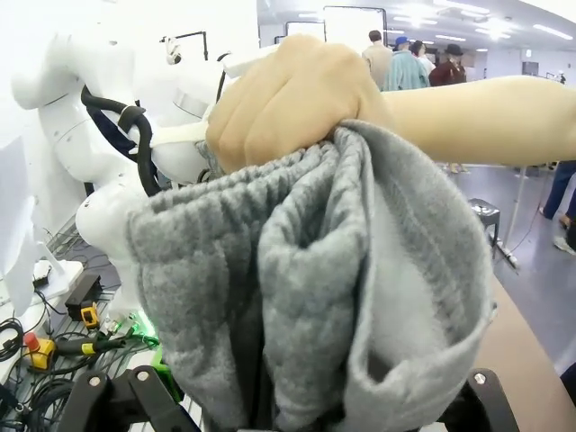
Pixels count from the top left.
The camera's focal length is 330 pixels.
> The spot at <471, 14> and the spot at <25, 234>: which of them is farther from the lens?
the spot at <471, 14>
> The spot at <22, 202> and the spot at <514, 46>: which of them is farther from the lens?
the spot at <514, 46>
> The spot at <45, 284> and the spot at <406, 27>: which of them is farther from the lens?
the spot at <406, 27>
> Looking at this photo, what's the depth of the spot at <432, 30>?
4.35 meters
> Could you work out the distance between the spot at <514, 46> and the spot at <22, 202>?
6.71 meters
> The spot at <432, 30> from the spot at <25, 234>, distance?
5.79 meters
